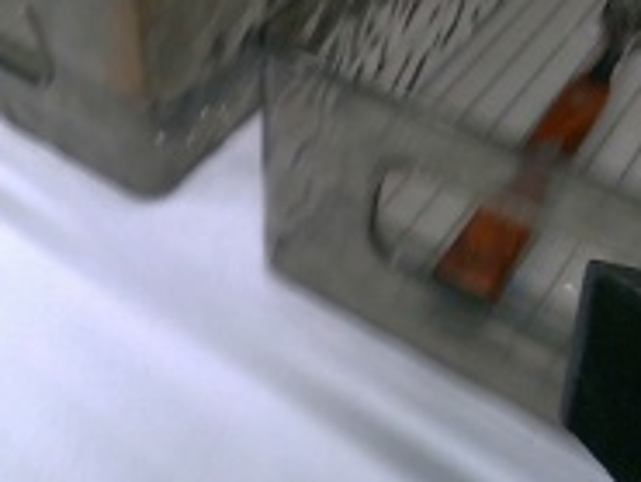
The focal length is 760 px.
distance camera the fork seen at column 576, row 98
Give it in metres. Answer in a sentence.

From the viewpoint of this photo, the fork seen at column 576, row 98 is 0.260 metres away.

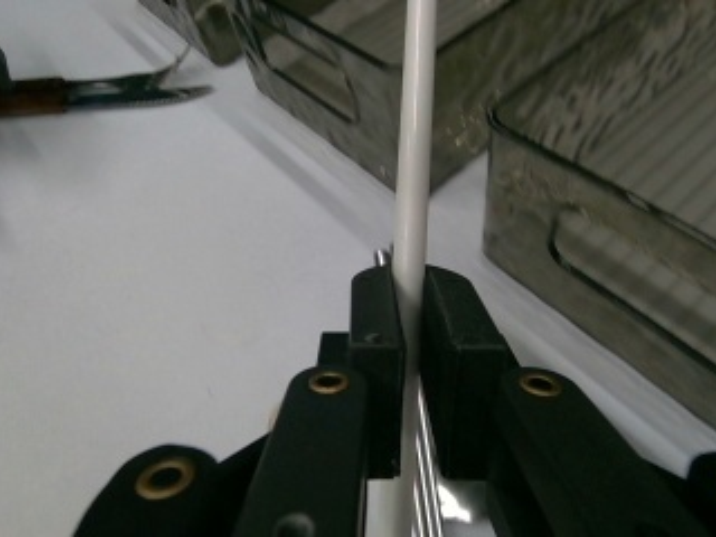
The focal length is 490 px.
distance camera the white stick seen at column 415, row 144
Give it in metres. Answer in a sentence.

From the viewpoint of this photo, the white stick seen at column 415, row 144 is 0.090 metres away.

